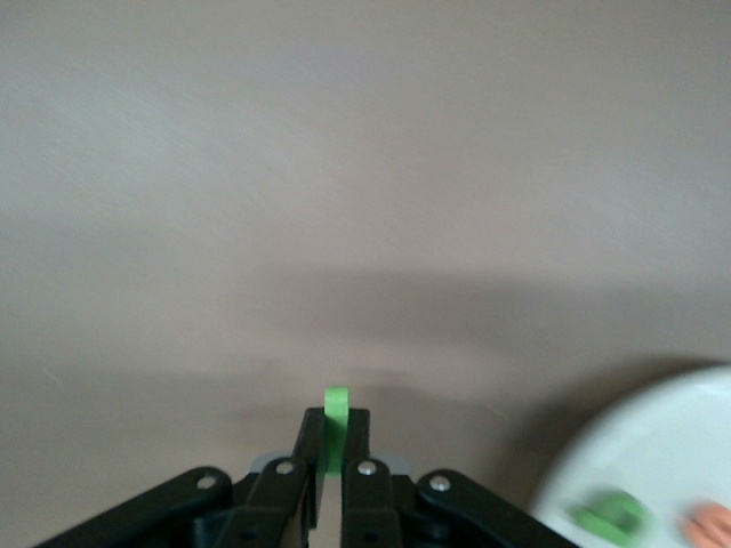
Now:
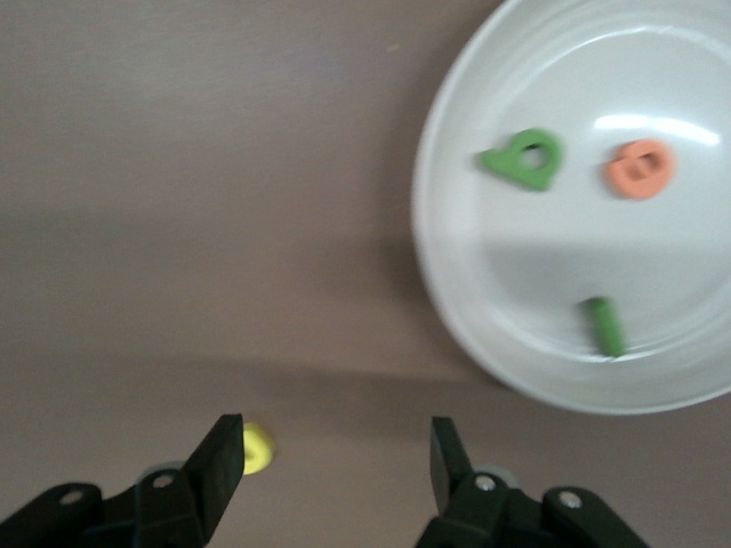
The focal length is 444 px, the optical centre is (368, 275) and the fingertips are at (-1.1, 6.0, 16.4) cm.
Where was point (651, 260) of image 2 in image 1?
out of view
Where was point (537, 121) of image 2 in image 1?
[625, 481]
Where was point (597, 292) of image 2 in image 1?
out of view
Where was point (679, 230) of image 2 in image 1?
out of view
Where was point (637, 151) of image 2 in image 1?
[714, 517]
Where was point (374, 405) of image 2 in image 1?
out of view
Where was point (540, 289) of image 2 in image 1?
out of view
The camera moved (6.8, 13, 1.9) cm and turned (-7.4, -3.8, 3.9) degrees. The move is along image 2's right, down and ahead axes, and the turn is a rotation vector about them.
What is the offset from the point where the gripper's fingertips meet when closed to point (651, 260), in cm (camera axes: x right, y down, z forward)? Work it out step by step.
Same point in image 1: out of view, so can't triangulate
Depth by eye ≈ 20.6 cm
Right of the camera ≈ 13.3 cm
Down from the camera ≈ -0.7 cm
From the fingertips = (right, down, depth) - fingertips = (13.3, -0.7, 20.6) - (-1.1, 6.0, 16.4) = (14.4, -6.7, 4.2) cm
Would closing now pinch that exact spot? no
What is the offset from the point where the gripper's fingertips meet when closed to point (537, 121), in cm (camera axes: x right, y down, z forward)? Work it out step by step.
Same point in image 1: (625, 481)
Lens distortion: small
Without the rotation = (625, 481) rotated by (7.4, 3.8, -3.9) degrees = (664, 403)
Disparity in y = 403 - 121 = 282 px
Pixels from centre = 403 - 275 = 128 px
Depth = (focal length × move down - pixels from centre × move ahead) / disparity = (444 × 13 - 128 × 1.9) / 282 = (5772 - 243.2) / 282 = 5528.8 / 282 = 19.6 cm
Right of the camera = (x - centre x) × depth / focal length = (537 - 368) × 19.6 / 444 = 7.5 cm
Down from the camera = (y - centre y) × depth / focal length = (121 - 275) × 19.6 / 444 = -6.8 cm
From the fingertips = (right, down, depth) - fingertips = (7.5, -6.8, 19.6) - (-1.1, 6.0, 16.4) = (8.6, -12.8, 3.2) cm
Would closing now pinch that exact spot? no
